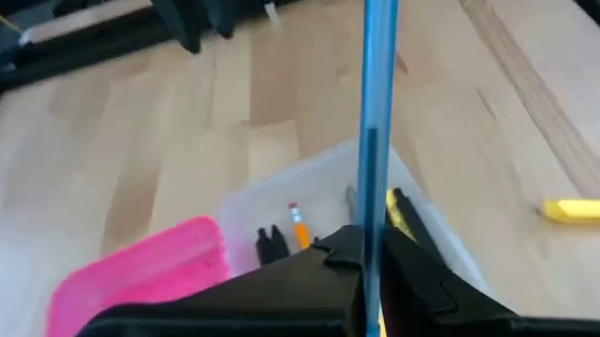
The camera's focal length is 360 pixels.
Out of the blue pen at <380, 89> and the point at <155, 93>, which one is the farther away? The point at <155, 93>
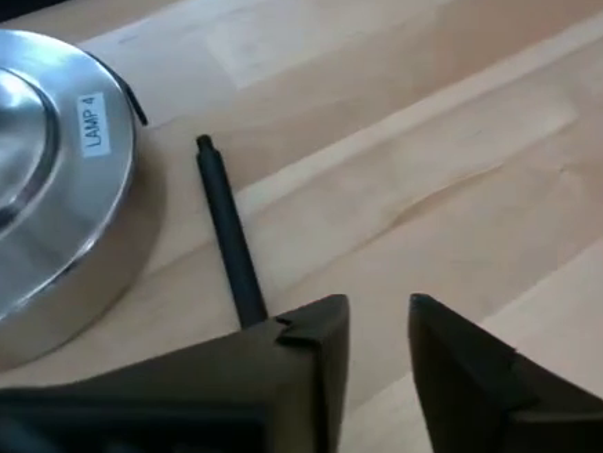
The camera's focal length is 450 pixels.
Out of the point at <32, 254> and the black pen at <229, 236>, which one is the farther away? The black pen at <229, 236>
